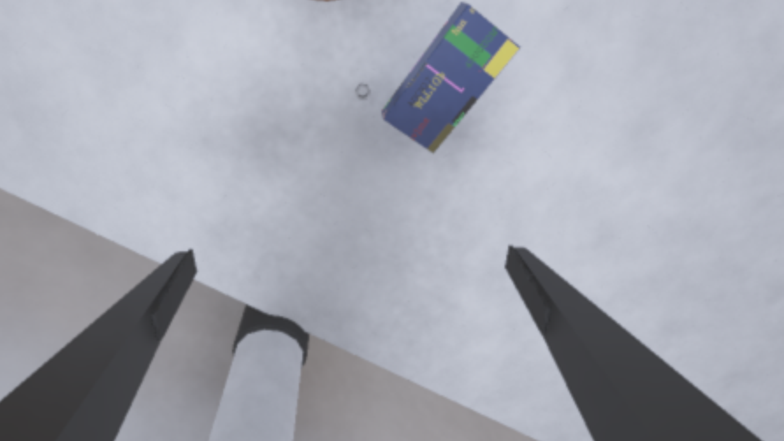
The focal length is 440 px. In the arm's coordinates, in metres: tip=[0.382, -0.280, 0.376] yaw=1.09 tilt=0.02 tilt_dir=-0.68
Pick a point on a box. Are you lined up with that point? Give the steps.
Box: at (449, 78)
Going straight down, the gripper lands at: (350, 68)
Offset right in the picture ≈ 0.083 m
Offset up in the picture ≈ -0.003 m
Picture right, in the arm's axes = (cos(yaw), sin(yaw)) = (cos(1.09), sin(1.09)) = (0.462, 0.887)
Picture up, in the arm's axes = (-sin(yaw), cos(yaw)) = (-0.887, 0.462)
Move = offset right × picture right + offset up × picture up = 0.083 × (0.462, 0.887) + (-0.003) × (-0.887, 0.462) = (0.041, 0.072) m
Goal = tip + move = (0.382, -0.280) + (0.041, 0.072) = (0.423, -0.208) m
Distance to move = √(0.041² + 0.072²) = 0.083 m
Lined up (within 0.02 m)? 0.083 ≥ 0.02, so no
